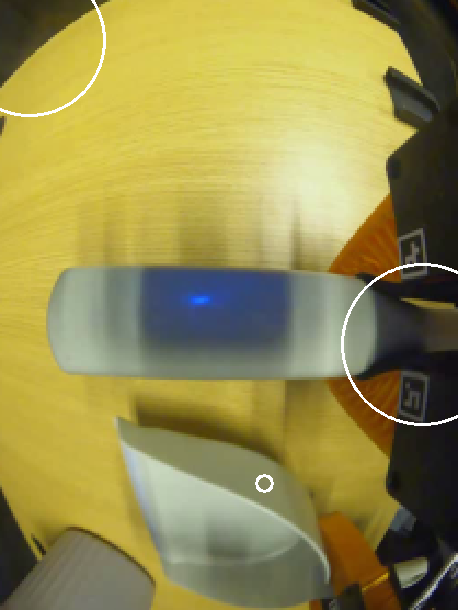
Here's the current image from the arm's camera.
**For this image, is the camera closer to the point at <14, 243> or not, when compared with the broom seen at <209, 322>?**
No.

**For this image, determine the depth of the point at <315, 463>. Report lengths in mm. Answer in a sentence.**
That's 197 millimetres.

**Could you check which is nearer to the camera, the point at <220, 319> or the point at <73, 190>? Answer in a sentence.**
The point at <220, 319> is closest.

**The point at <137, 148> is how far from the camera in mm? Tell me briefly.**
About 190 millimetres.

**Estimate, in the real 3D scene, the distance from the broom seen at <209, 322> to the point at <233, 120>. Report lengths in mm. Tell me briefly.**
Somewhere around 172 millimetres.

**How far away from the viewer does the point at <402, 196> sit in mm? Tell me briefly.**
Estimated at 69 millimetres.

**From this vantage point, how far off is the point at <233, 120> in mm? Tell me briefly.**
Roughly 180 millimetres from the viewpoint.

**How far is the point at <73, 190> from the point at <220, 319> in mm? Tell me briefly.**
About 217 millimetres.

